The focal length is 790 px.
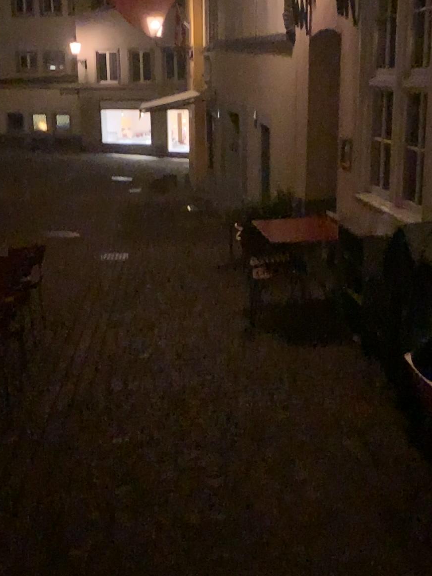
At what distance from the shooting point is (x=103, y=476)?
3682 mm

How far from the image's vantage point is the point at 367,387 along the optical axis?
4.81m

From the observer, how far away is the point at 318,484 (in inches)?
139

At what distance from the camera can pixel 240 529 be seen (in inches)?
124

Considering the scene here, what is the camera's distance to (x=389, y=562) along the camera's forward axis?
2.88 metres

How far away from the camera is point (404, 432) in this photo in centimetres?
407

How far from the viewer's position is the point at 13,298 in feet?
15.1

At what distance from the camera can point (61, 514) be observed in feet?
11.0

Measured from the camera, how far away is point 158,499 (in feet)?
11.3
